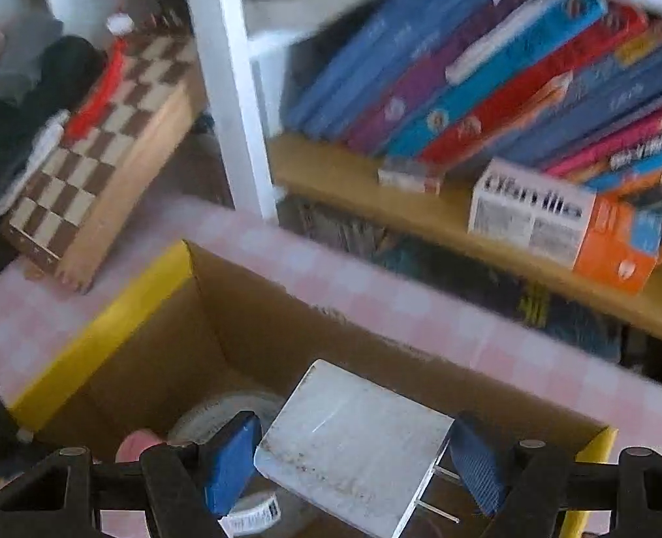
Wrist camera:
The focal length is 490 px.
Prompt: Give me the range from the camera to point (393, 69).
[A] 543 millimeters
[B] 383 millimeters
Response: B

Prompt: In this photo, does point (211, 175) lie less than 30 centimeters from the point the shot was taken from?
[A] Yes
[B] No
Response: B

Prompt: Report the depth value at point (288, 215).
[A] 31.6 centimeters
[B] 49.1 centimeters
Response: B

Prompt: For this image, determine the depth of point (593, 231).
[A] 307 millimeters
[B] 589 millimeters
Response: A

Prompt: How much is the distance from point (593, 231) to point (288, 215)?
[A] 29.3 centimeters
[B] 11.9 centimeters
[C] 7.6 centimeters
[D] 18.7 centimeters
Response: A

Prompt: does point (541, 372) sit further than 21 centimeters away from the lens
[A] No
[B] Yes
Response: B

